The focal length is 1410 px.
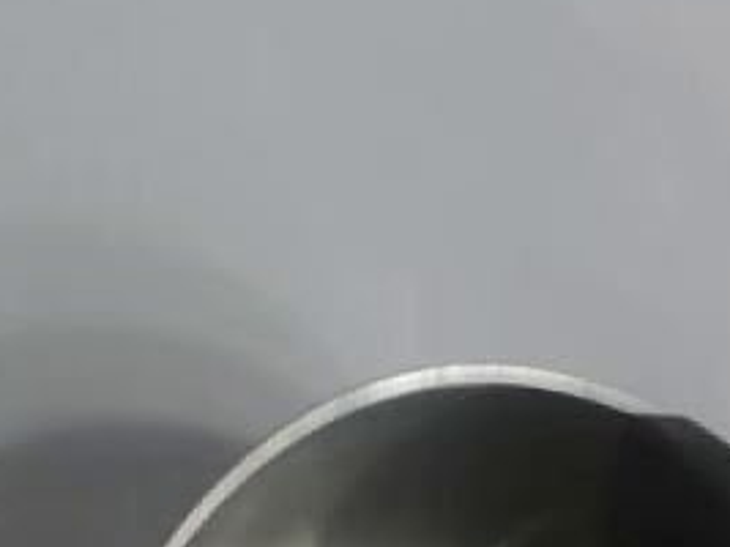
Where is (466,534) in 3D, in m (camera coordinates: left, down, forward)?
(-0.025, 0.065, 0.364)

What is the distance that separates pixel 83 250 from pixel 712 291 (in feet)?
0.668

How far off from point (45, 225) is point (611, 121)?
0.195m

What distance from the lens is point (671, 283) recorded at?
18.13 inches

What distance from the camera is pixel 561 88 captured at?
0.475 m

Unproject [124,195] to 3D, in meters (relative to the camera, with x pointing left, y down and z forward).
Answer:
(0.069, -0.022, 0.402)

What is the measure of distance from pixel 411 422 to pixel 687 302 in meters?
0.164

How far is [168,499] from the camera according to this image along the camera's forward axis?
0.373m

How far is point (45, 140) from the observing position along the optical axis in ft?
1.294

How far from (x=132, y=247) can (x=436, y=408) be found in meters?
0.115

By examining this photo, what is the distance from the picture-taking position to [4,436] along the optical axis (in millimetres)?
362

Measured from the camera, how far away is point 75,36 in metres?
0.406

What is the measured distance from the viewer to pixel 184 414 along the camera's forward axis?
383 mm

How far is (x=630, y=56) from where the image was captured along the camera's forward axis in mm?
490

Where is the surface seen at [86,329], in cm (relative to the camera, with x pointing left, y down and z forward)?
(7.6, 1.5, 38.1)

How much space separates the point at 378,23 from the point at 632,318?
12.2 cm

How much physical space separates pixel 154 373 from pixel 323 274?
0.203 ft

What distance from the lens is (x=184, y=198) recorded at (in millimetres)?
410
